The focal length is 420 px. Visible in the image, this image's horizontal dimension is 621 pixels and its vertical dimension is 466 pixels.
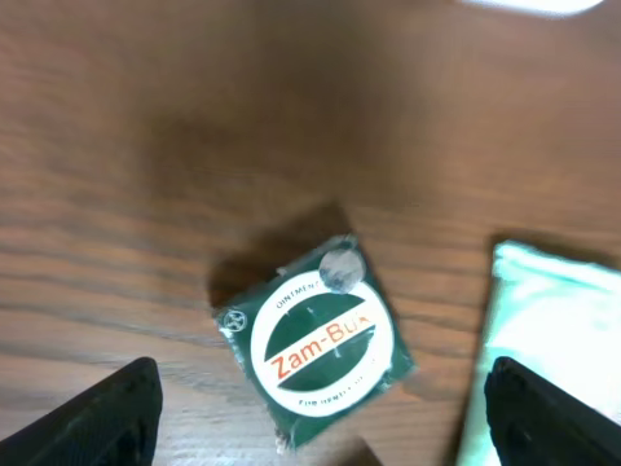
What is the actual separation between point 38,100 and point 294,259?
0.12m

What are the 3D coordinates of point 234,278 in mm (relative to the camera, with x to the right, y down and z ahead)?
(-32, 20, 181)

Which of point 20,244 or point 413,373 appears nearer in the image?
point 20,244

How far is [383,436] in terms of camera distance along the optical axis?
19.6 cm

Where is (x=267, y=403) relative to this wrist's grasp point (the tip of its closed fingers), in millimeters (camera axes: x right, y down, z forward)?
(-17, 30, 63)

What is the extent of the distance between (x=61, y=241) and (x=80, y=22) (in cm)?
8.8

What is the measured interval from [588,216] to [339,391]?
0.17m

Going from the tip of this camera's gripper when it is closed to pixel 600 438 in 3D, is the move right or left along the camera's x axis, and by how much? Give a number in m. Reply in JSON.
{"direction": "right", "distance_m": 0.041}

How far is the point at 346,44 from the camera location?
19.5 centimetres

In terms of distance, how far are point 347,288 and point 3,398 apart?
5.40 inches

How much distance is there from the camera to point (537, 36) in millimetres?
222

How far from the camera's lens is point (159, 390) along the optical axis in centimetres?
9.9

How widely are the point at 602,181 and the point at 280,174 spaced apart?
0.601ft

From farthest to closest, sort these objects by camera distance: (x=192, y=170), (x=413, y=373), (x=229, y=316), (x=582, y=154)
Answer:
(x=582, y=154)
(x=413, y=373)
(x=192, y=170)
(x=229, y=316)

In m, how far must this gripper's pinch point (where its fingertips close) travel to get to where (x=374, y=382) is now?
0.08

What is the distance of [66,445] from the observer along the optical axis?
6.6 centimetres

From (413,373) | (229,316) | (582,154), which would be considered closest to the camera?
(229,316)

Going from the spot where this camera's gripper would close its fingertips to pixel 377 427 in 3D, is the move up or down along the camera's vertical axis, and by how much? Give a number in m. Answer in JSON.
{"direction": "down", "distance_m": 0.057}

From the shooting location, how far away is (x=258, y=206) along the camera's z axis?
184 millimetres

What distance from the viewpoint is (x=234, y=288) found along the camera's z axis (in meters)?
0.18

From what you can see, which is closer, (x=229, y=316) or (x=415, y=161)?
(x=229, y=316)

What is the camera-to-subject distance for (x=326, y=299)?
16.3 centimetres

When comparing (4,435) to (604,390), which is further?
(604,390)

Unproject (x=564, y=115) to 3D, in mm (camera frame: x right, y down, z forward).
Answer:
(139, -64, 225)

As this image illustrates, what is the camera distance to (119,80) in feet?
0.56

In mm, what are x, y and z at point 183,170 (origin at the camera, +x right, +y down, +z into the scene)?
(-53, -26, 177)

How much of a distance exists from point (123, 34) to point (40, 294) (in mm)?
109
